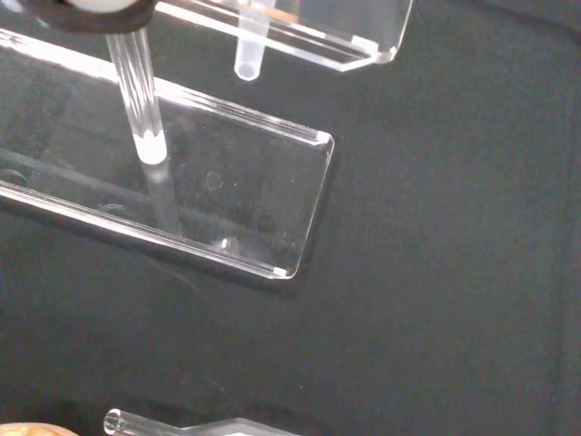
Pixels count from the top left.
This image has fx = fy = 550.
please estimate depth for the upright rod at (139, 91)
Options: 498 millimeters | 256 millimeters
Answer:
256 millimeters
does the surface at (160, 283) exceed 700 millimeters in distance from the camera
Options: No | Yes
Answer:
No
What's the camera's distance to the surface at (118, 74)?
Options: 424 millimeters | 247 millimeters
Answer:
247 millimeters
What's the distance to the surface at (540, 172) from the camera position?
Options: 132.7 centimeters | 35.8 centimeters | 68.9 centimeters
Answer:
35.8 centimeters
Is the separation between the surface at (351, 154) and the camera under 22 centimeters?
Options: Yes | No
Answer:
No
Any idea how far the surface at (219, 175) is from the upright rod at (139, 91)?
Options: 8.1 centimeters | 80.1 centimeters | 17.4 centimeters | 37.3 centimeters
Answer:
8.1 centimeters
